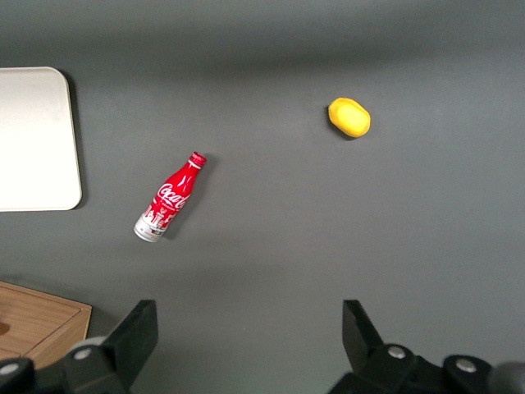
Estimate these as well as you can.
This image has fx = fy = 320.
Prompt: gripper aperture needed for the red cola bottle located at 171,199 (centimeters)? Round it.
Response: 5 centimeters

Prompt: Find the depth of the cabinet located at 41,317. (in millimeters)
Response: 592 millimeters

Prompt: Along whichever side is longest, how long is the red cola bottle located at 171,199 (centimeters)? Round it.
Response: 20 centimeters

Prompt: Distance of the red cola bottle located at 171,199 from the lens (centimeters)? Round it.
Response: 58 centimeters

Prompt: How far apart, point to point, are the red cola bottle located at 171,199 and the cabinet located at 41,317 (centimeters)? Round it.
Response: 34 centimeters

